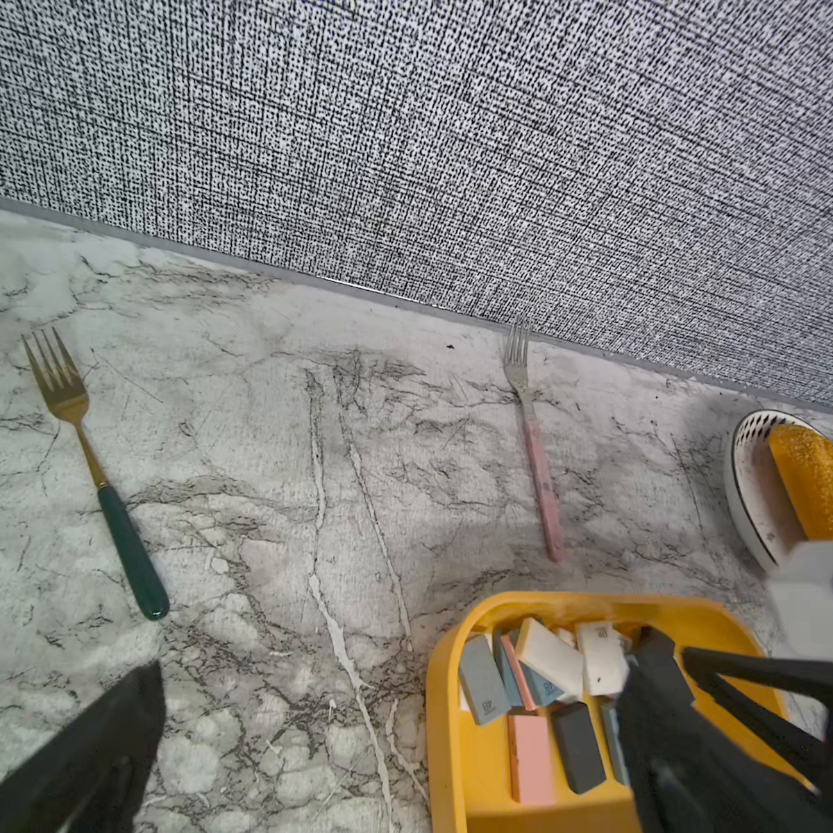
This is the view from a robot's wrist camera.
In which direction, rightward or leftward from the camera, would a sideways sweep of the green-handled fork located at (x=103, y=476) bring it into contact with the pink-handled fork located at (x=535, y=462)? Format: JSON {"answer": "rightward"}
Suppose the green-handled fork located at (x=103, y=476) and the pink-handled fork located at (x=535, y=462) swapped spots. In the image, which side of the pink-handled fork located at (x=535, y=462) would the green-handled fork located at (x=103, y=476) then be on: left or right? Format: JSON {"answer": "right"}
